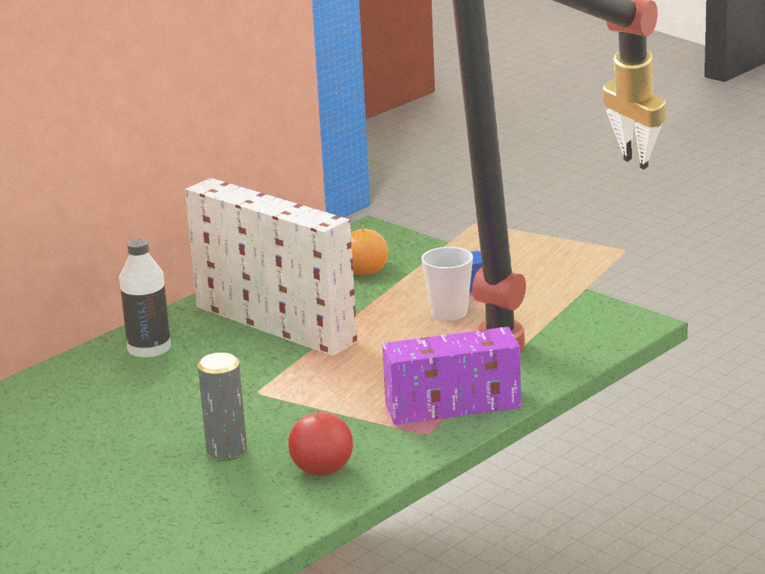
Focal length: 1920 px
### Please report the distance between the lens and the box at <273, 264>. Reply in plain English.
Depth: 2.74 m.

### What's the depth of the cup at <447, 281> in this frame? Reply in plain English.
2.78 m or so.

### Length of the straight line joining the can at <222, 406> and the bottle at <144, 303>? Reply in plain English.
It comes to 0.34 m.

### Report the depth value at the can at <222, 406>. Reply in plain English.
Roughly 2.44 m from the viewpoint.

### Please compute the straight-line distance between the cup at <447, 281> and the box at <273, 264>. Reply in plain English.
It's about 0.26 m.

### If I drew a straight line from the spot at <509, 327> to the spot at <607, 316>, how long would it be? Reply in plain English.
Just about 0.28 m.

